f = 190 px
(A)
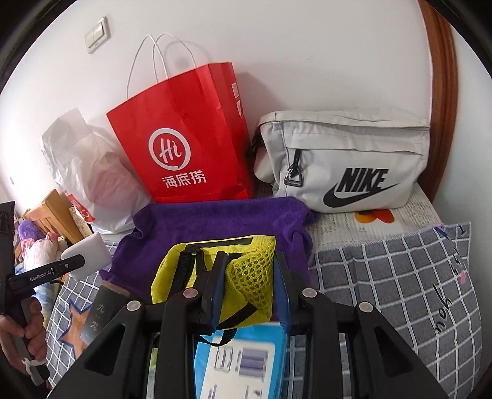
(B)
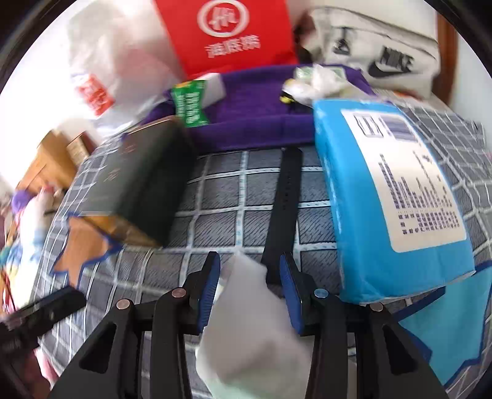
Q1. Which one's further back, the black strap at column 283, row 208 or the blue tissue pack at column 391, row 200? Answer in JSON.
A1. {"result": "black strap"}

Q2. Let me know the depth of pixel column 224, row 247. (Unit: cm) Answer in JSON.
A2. {"result_cm": 14.4}

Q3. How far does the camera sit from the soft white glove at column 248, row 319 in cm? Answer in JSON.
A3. {"result_cm": 10.9}

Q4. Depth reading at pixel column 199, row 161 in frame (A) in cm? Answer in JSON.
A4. {"result_cm": 30.6}

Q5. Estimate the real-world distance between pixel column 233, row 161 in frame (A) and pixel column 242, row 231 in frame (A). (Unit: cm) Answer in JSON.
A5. {"result_cm": 12.1}

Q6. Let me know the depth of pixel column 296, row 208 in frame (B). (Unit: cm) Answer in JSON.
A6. {"result_cm": 15.1}

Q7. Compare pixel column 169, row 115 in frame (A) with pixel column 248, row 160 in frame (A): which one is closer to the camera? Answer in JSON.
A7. {"result": "pixel column 169, row 115 in frame (A)"}

